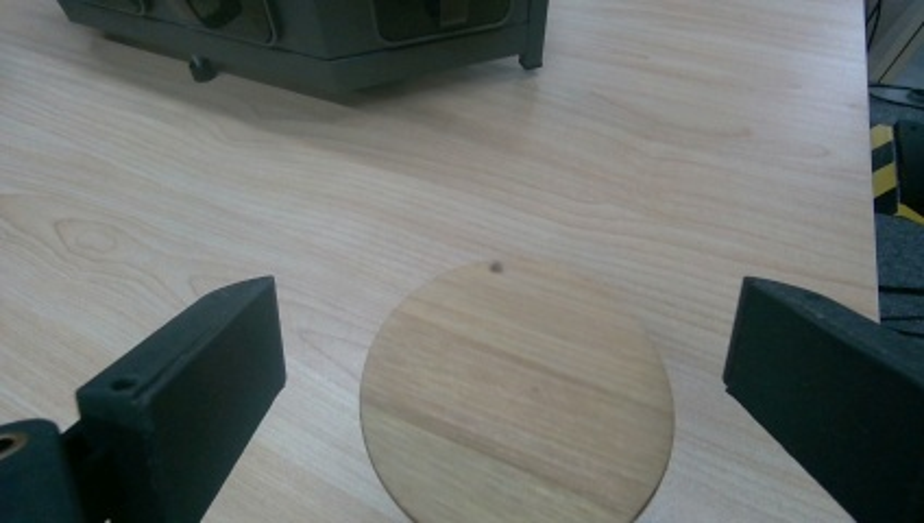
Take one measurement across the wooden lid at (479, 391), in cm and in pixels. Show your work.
Physical size ≈ 6.4 cm
Edge pixels: (362, 391), (670, 391)
Size in the image = 670 - 362 = 308 px
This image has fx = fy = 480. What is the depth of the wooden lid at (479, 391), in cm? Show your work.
Depth = focal length × physical size / size in the image = 480 × 6.4 / 308 = 10.0 cm
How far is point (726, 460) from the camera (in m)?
0.17
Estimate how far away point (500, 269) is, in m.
0.12
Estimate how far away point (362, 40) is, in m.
0.25
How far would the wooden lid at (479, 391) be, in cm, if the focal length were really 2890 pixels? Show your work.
Depth = focal length × physical size / size in the image = 2890 × 6.4 / 308 = 60.1 cm
